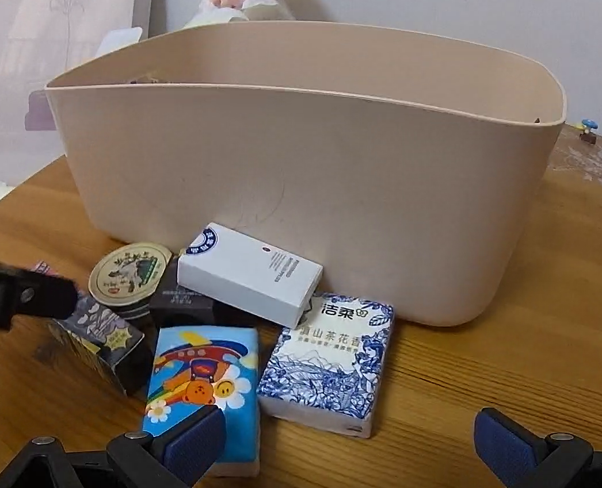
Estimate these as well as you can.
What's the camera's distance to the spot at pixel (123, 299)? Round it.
~21 cm
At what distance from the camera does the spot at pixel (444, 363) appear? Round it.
~20 cm
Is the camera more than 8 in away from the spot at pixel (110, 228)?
yep
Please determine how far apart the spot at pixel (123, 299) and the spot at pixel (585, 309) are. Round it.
~27 cm
